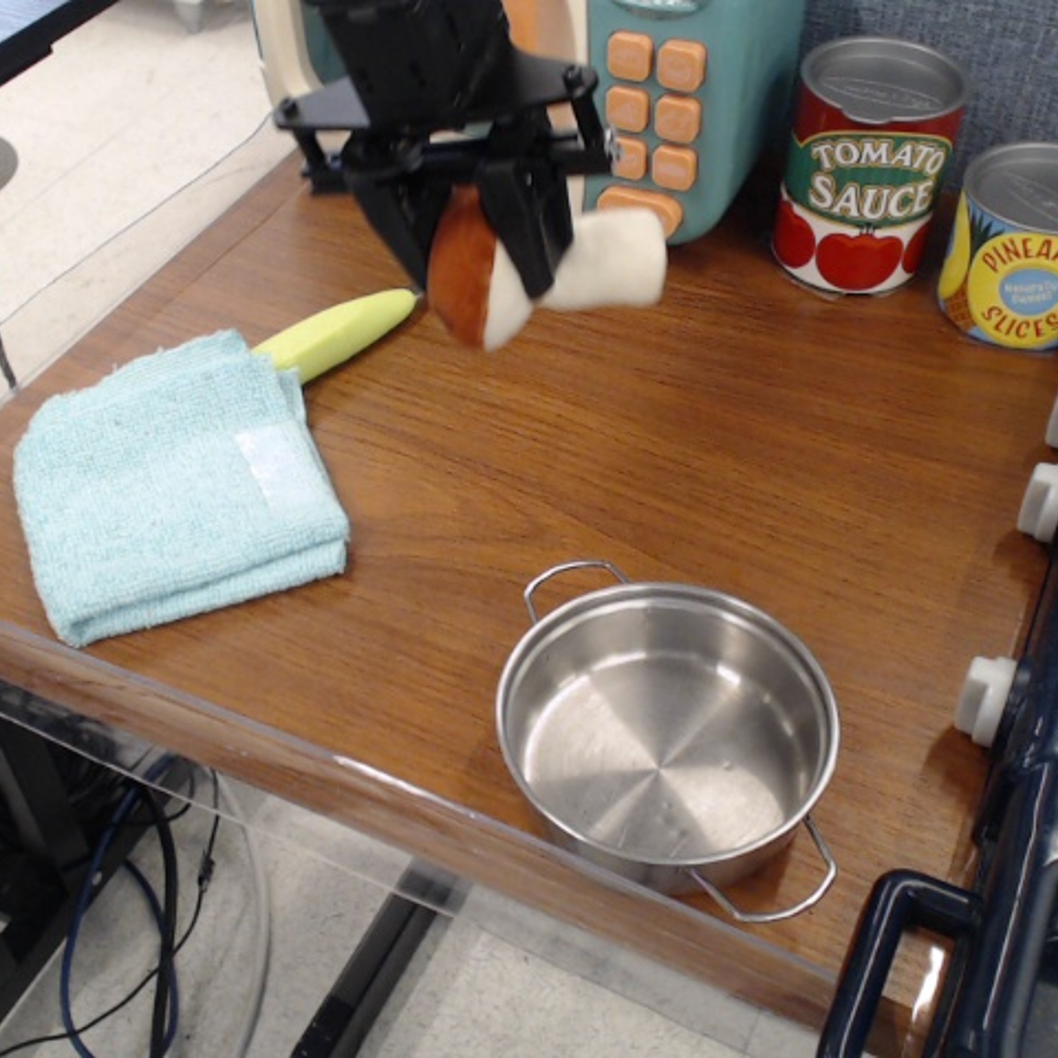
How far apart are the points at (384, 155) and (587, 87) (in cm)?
7.1
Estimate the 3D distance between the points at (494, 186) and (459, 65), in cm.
3.3
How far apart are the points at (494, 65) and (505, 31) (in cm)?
1.6
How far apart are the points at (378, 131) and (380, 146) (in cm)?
1.4
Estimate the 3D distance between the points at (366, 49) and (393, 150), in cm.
4.5
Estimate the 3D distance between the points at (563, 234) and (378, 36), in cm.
9.0
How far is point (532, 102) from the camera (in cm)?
35.7
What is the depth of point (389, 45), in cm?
35.1
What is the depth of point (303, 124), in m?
0.389
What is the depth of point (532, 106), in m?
0.357
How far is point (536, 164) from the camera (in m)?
0.377
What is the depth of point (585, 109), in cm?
35.9
